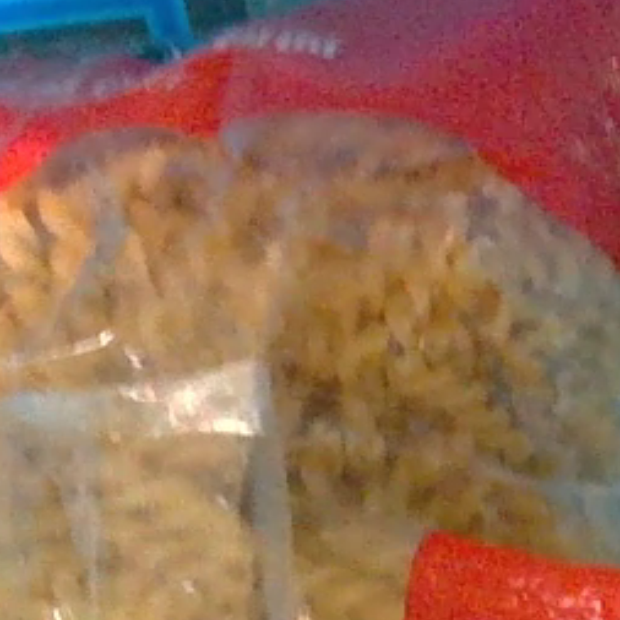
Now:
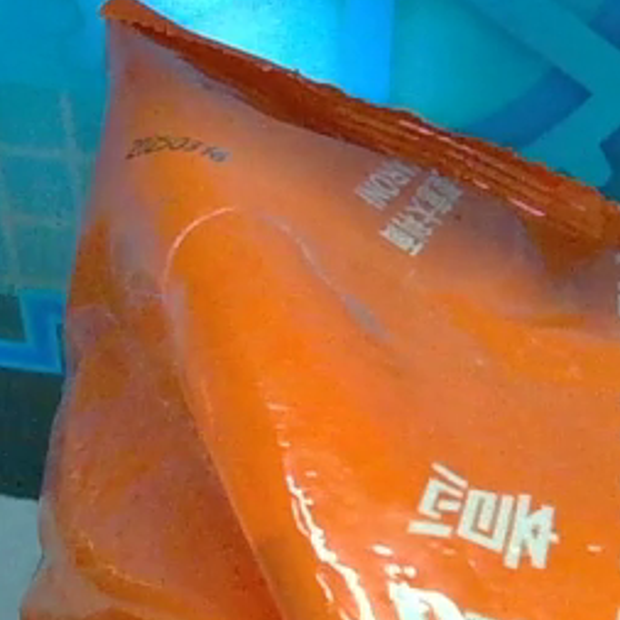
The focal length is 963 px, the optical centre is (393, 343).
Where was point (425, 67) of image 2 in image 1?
out of view
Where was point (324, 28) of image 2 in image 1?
out of view
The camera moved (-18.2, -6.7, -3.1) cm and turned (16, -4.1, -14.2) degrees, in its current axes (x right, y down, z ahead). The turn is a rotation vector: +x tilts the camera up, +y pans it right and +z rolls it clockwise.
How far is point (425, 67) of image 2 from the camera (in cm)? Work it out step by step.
In image 1: out of view, so can't triangulate
Depth ≈ 38.9 cm
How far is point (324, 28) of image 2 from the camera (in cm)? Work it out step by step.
In image 1: out of view, so can't triangulate
Depth ≈ 38.5 cm
